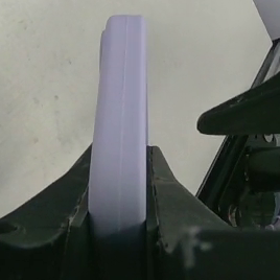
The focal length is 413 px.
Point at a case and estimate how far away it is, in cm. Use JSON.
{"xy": [121, 152], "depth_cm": 9.3}
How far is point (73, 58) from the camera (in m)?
0.383
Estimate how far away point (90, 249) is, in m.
0.089
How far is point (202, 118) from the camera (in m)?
0.219
